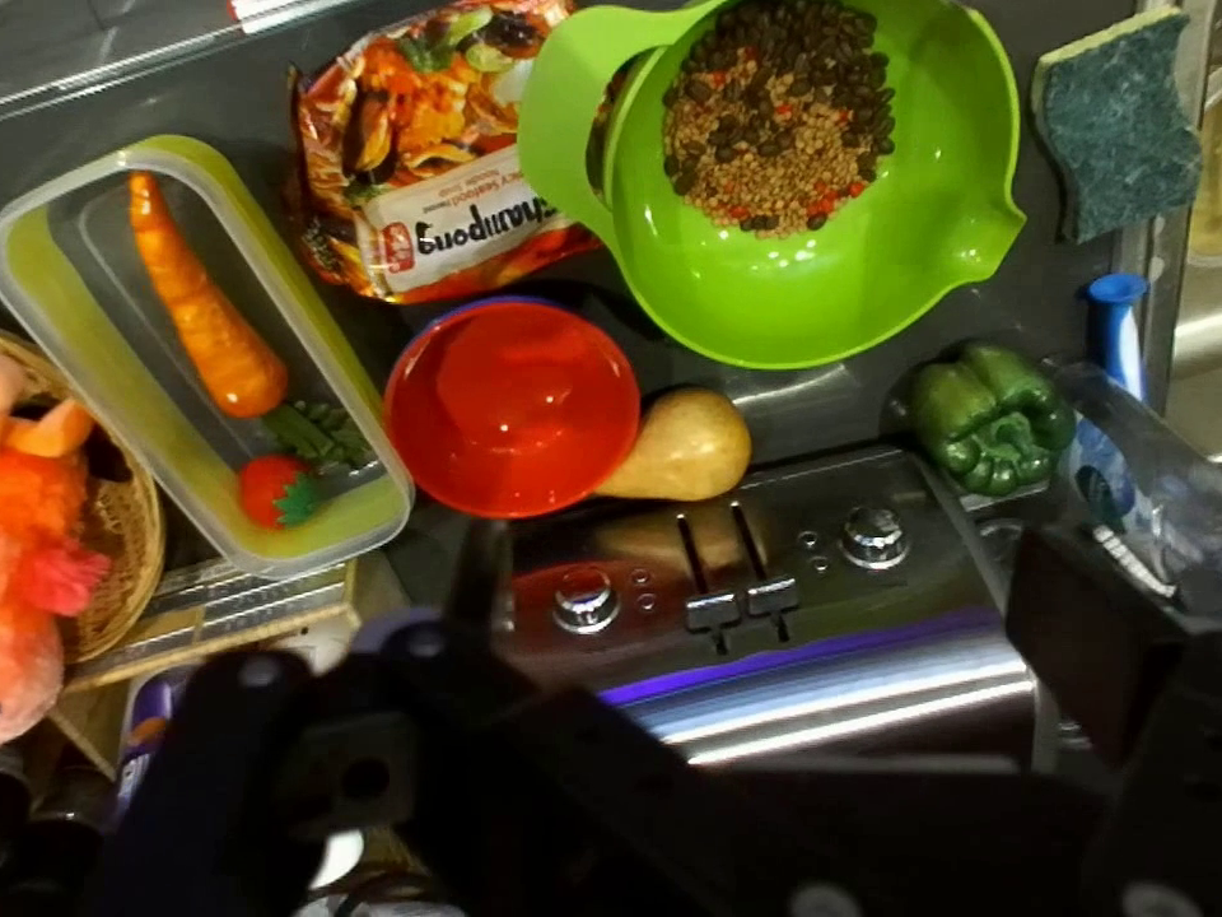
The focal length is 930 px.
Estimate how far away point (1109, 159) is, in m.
0.510
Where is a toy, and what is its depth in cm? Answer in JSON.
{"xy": [1, 564], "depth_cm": 46.9}
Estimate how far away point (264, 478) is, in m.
0.530
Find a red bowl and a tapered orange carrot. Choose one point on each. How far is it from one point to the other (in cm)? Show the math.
Red bowl: pixel (511, 399), depth ~ 54.9 cm
Tapered orange carrot: pixel (239, 367), depth ~ 48.1 cm
Gap across the image ~ 13.4 cm
Depth gap = 54.9 - 48.1 = 6.8 cm
Straight-line distance = sqrt(gap across the image**2 + depth gap**2) = sqrt(13.4**2 + 6.8**2) = 15.0 cm
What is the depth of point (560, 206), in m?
0.410
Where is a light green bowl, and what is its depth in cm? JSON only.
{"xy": [777, 303], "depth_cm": 50.5}
